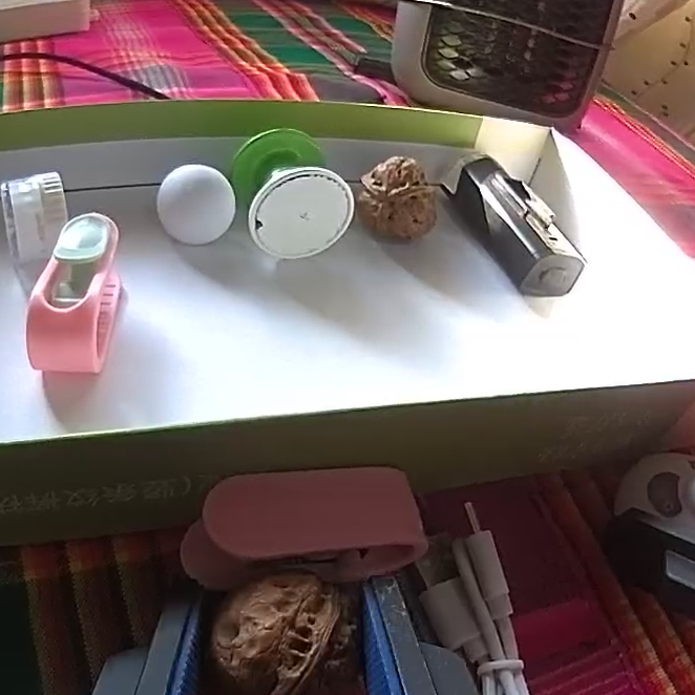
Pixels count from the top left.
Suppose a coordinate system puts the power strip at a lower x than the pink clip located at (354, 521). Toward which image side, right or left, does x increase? right
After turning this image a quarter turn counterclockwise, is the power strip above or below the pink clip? below
